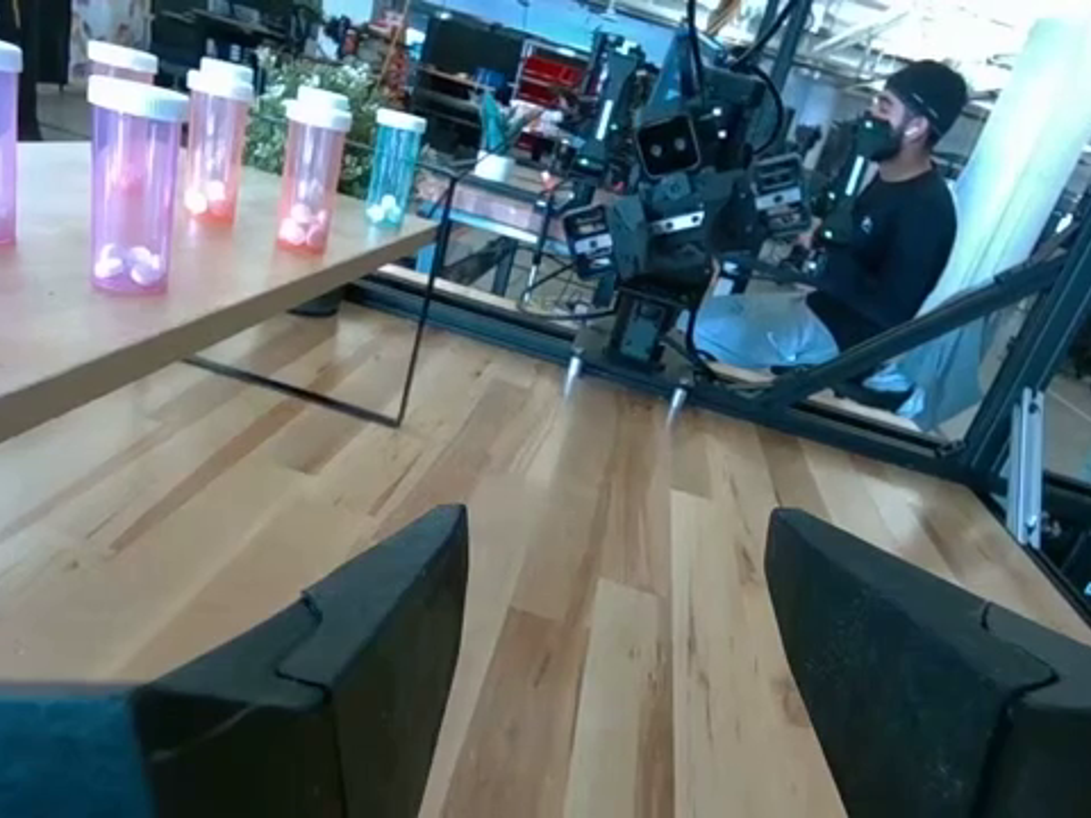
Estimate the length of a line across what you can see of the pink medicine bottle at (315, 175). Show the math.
True span: about 2.3 cm
Edges: (286, 173), (340, 178)
Span in pixels = sqrt((340 - 286)^2 + (178 - 173)^2) = 54 px
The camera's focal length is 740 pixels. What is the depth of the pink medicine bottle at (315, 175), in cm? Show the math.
Distance from the camera = focal length * true span / span in pixels = 740 * 2.3 / 54 = 31.5 cm
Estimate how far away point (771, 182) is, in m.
0.59
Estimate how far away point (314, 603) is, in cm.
7.2
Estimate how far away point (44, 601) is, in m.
0.30
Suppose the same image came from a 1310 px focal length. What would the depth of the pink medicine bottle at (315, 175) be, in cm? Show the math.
Distance from the camera = focal length * true span / span in pixels = 1310 * 2.3 / 54 = 55.8 cm
